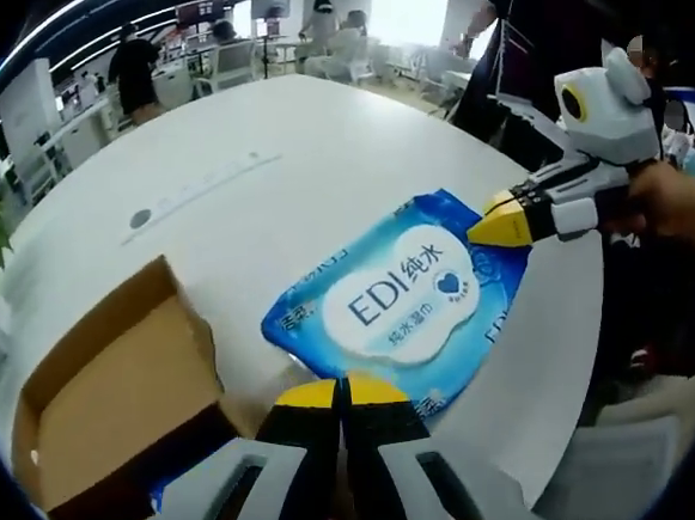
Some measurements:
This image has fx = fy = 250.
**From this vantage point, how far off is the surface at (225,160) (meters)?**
Approximately 0.371 meters

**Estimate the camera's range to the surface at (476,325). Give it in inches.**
Approximately 5.4 inches

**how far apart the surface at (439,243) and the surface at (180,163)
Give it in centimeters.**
Approximately 45.9 centimeters

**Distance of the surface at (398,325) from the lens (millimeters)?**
Approximately 138 millimeters

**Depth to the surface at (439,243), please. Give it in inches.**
Approximately 6.7 inches

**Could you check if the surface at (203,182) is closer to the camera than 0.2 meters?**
No

